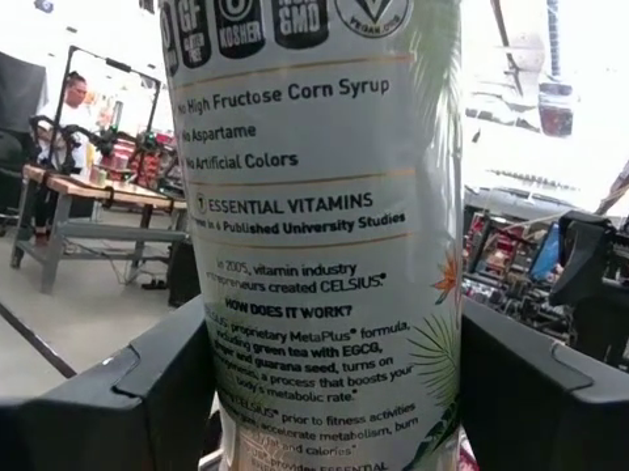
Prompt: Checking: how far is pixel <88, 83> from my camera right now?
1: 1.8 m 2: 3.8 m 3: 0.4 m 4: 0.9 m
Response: 2: 3.8 m

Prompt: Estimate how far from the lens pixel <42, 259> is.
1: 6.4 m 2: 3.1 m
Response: 2: 3.1 m

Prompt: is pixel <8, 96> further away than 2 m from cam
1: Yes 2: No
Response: 1: Yes

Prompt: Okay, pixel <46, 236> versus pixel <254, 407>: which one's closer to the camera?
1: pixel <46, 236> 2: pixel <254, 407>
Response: 2: pixel <254, 407>

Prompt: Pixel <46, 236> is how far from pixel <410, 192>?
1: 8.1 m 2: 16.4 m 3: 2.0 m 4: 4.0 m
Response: 4: 4.0 m

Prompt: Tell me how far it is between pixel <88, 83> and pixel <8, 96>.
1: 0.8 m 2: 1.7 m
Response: 1: 0.8 m

